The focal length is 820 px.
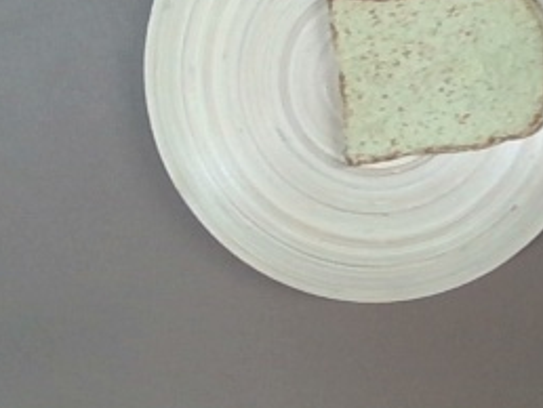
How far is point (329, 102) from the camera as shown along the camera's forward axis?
57.2 centimetres

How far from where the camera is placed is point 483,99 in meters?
0.52

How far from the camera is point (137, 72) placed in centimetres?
60.2

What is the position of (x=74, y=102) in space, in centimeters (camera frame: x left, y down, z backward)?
(13.9, -7.4, -61.3)

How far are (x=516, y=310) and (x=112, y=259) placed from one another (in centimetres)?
30.5

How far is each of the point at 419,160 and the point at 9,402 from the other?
1.228 ft

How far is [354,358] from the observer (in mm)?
624

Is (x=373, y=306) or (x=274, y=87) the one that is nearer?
(x=274, y=87)

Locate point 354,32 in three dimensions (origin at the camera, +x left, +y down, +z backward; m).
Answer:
(-0.056, -0.114, -0.539)

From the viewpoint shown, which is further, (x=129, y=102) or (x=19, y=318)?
(x=19, y=318)

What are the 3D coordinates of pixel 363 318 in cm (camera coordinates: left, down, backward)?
(-7.0, 8.6, -61.6)

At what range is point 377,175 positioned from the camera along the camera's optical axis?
0.57m

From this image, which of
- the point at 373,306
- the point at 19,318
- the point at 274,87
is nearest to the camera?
the point at 274,87

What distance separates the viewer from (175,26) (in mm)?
556

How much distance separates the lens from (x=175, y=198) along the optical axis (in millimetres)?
619

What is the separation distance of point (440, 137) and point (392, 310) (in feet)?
0.48

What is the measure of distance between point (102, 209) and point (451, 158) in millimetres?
261

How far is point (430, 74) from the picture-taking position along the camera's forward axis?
0.53 m

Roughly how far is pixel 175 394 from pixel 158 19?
0.942 ft

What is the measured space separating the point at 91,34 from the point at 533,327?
38.6 cm

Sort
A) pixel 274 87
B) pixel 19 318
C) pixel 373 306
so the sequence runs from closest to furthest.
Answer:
pixel 274 87
pixel 373 306
pixel 19 318

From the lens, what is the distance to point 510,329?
59.8 centimetres
